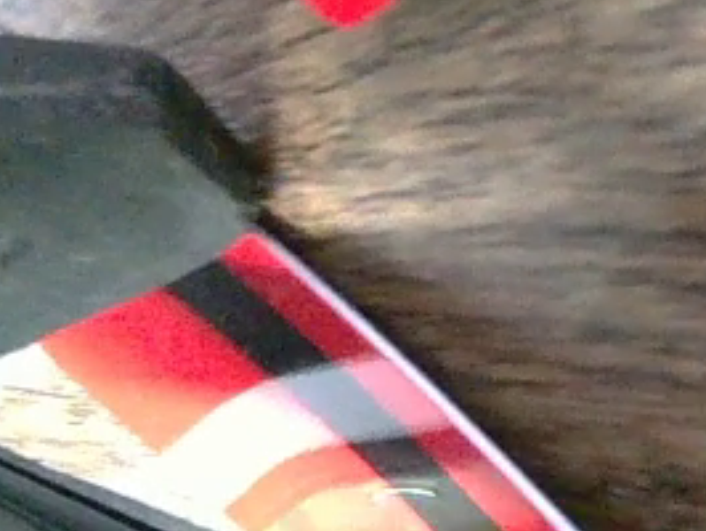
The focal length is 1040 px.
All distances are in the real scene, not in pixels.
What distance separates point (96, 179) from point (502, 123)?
2.6 cm

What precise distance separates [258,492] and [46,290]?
32mm

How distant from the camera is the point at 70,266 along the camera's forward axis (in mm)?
73

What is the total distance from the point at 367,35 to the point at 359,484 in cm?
4.1

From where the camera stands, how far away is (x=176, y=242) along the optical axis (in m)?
0.071

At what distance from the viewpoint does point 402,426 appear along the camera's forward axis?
0.239 feet

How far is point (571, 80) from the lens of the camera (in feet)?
0.148

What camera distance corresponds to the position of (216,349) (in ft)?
0.287

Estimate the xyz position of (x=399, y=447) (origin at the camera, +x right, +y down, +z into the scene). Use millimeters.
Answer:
(4, 13, 75)

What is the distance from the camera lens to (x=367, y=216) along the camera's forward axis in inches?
2.50

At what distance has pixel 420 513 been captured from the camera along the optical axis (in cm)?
7.8

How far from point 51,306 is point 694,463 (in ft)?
0.158

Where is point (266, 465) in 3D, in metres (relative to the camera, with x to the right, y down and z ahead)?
(-0.007, 0.018, 0.094)

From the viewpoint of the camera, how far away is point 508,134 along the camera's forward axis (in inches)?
1.97

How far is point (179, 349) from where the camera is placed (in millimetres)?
93

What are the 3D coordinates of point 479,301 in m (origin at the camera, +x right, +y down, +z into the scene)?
(0.007, 0.002, 0.060)
